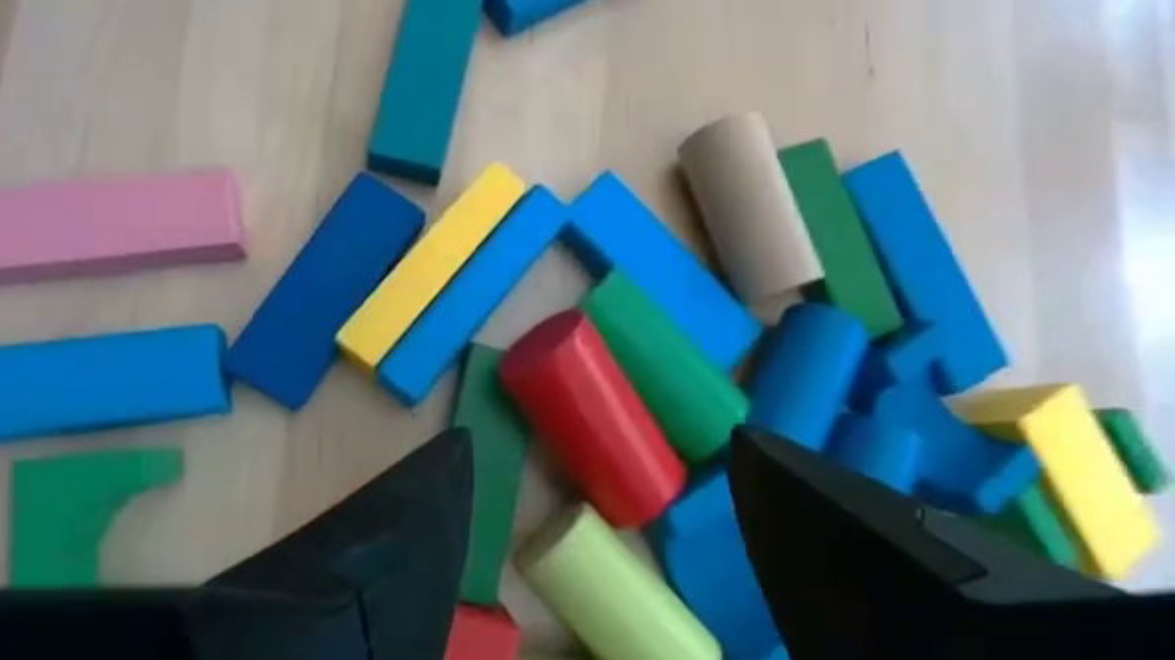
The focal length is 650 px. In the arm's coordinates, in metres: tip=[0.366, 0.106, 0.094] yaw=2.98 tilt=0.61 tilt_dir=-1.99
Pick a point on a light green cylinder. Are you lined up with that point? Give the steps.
Light green cylinder: at (621, 609)
Spot straight below the gripper: (522, 485)
Offset right in the image ≈ 0.027 m
Offset up in the image ≈ -0.033 m
Image right, in the arm's axes = (cos(yaw), sin(yaw)) = (cos(2.98), sin(2.98)) = (-0.987, 0.161)
Image up, in the arm's axes = (-sin(yaw), cos(yaw)) = (-0.161, -0.987)
Move = offset right × image right + offset up × image up = 0.027 × (-0.987, 0.161) + (-0.033) × (-0.161, -0.987) = (-0.021, 0.037) m
Goal = tip + move = (0.366, 0.106) + (-0.021, 0.037) = (0.345, 0.143) m
Length of the move = √((-0.021)² + 0.037²) = 0.043 m
Lined up (within 0.02 m)? 0.043 ≥ 0.02, so no
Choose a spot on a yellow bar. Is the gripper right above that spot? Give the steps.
Yellow bar: at (432, 267)
Spot straight below the gripper: (522, 485)
Offset right in the image ≈ -0.028 m
Offset up in the image ≈ 0.062 m
Image right, in the arm's axes = (cos(yaw), sin(yaw)) = (cos(2.98), sin(2.98)) = (-0.987, 0.161)
Image up, in the arm's axes = (-sin(yaw), cos(yaw)) = (-0.161, -0.987)
Move = offset right × image right + offset up × image up = -0.028 × (-0.987, 0.161) + 0.062 × (-0.161, -0.987) = (0.018, -0.066) m
Goal = tip + move = (0.366, 0.106) + (0.018, -0.066) = (0.384, 0.040) m
Length of the move = √(0.018² + (-0.066)²) = 0.068 m
Lined up (within 0.02 m)? 0.068 ≥ 0.02, so no
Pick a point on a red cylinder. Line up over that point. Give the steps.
Red cylinder: at (595, 414)
Spot straight below the gripper: (522, 485)
Offset right in the image ≈ 0.017 m
Offset up in the image ≈ 0.019 m
Image right, in the arm's axes = (cos(yaw), sin(yaw)) = (cos(2.98), sin(2.98)) = (-0.987, 0.161)
Image up, in the arm's axes = (-sin(yaw), cos(yaw)) = (-0.161, -0.987)
Move = offset right × image right + offset up × image up = 0.017 × (-0.987, 0.161) + 0.019 × (-0.161, -0.987) = (-0.020, -0.016) m
Goal = tip + move = (0.366, 0.106) + (-0.020, -0.016) = (0.346, 0.090) m
Length of the move = √((-0.020)² + (-0.016)²) = 0.026 m
Lined up before moving (within 0.02 m)? 0.026 ≥ 0.02, so no
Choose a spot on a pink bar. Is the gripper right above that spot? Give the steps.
Pink bar: at (86, 221)
Spot straight below the gripper: (522, 485)
Offset right in the image ≈ -0.125 m
Offset up in the image ≈ 0.071 m
Image right, in the arm's axes = (cos(yaw), sin(yaw)) = (cos(2.98), sin(2.98)) = (-0.987, 0.161)
Image up, in the arm's axes = (-sin(yaw), cos(yaw)) = (-0.161, -0.987)
Move = offset right × image right + offset up × image up = -0.125 × (-0.987, 0.161) + 0.071 × (-0.161, -0.987) = (0.112, -0.090) m
Goal = tip + move = (0.366, 0.106) + (0.112, -0.090) = (0.478, 0.016) m
Length of the move = √(0.112² + (-0.090)²) = 0.144 m
Lined up (within 0.02 m)? 0.144 ≥ 0.02, so no
